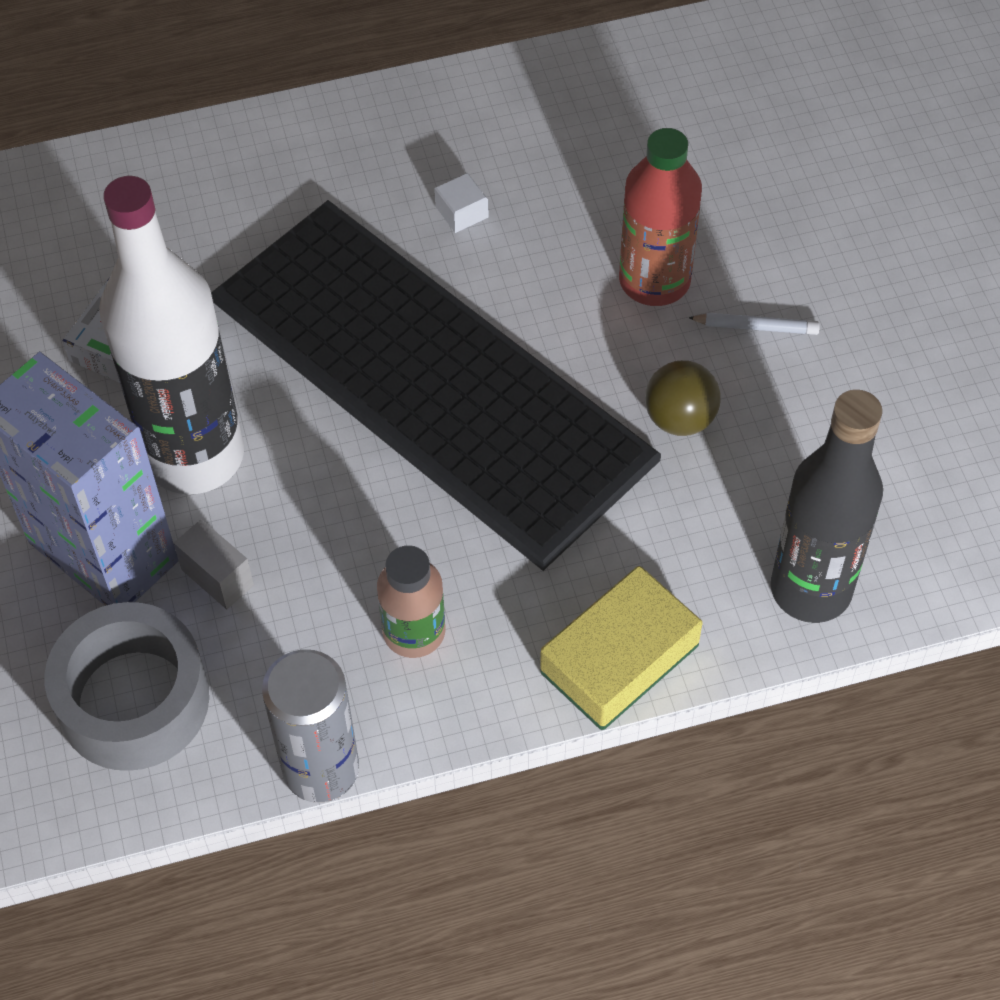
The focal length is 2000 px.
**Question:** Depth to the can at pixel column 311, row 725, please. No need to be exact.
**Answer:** 1.3 m

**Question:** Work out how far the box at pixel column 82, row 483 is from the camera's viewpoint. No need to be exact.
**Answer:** 1.3 m

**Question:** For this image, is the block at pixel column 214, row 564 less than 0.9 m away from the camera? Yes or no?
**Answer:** no

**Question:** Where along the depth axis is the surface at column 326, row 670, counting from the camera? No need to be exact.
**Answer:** 1.3 m

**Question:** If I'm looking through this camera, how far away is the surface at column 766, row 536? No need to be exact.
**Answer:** 1.5 m

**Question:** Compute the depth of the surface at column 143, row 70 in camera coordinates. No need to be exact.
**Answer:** 2.9 m

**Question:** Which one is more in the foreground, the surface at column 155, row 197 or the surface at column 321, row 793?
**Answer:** the surface at column 321, row 793

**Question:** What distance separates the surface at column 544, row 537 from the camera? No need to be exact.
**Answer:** 1.5 m

